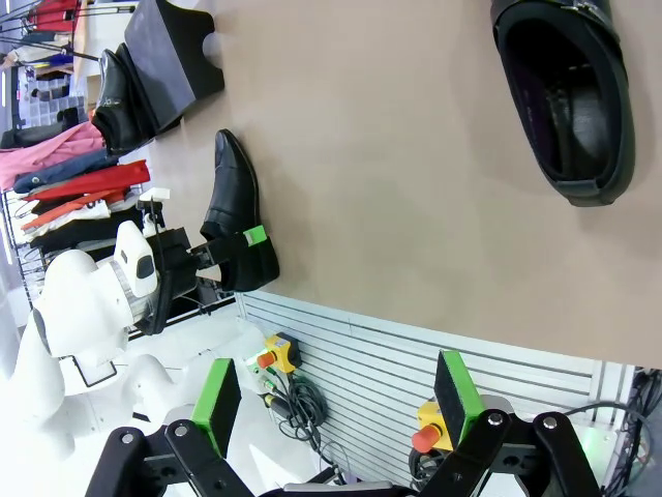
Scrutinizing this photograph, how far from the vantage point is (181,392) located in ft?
2.825

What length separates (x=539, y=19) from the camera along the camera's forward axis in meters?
0.155

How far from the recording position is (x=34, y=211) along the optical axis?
155.6 cm

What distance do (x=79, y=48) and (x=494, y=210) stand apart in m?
3.653

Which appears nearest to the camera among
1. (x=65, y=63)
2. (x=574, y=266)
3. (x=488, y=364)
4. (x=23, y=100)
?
(x=574, y=266)

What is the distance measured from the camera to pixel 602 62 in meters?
0.152

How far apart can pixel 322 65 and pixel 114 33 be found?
3.231 m

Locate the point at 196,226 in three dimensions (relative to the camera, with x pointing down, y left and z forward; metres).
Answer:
(-0.069, 0.327, 0.864)

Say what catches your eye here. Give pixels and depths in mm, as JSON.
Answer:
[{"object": "stand", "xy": [171, 47], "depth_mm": 527}]

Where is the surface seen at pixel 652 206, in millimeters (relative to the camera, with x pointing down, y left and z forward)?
(-37, -245, 210)

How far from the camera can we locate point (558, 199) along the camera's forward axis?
273mm

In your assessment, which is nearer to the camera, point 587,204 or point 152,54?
point 587,204

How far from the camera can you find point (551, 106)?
0.706 feet

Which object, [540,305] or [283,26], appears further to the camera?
[283,26]

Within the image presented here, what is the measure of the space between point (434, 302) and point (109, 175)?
1.983 m

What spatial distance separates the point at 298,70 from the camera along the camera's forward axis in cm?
45.4

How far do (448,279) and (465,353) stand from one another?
9.28 inches

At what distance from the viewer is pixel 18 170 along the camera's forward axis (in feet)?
4.800
